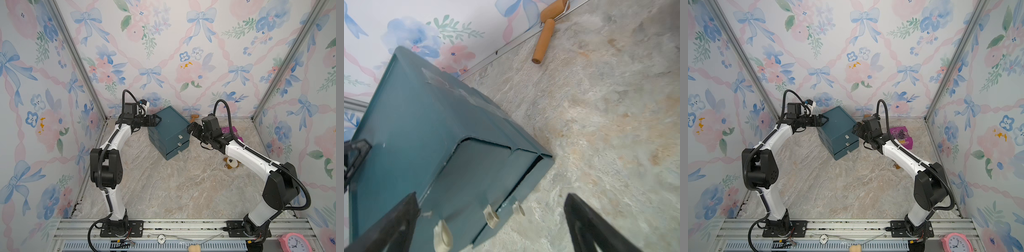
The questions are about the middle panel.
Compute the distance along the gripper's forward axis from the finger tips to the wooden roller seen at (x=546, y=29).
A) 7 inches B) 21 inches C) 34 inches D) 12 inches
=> D)
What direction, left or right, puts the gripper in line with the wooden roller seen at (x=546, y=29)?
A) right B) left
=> A)
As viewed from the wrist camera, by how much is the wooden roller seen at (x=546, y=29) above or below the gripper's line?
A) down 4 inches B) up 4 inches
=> B)
